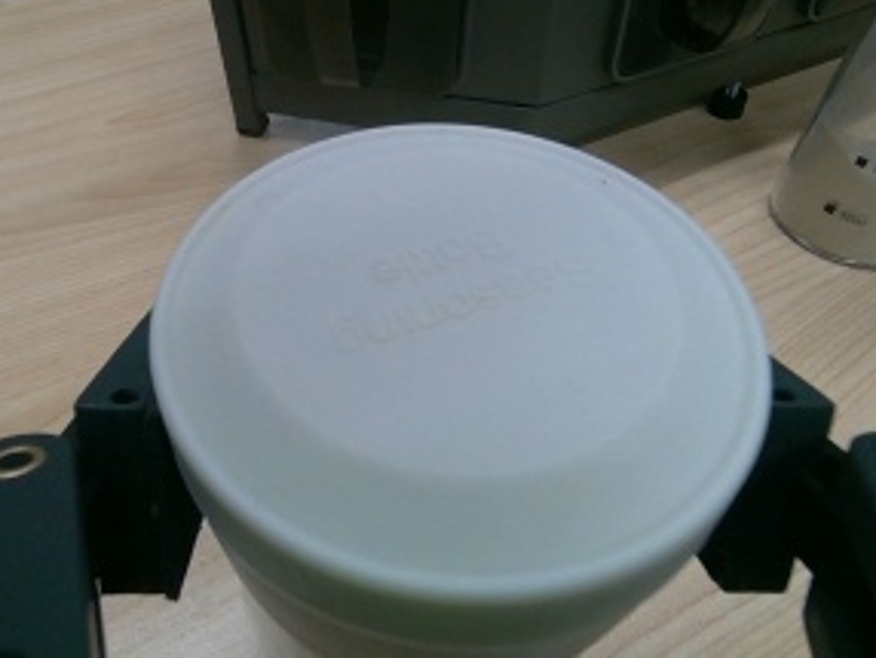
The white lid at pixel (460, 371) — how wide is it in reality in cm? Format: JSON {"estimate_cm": 6.2}
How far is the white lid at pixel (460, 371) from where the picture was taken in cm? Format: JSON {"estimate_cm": 6.6}
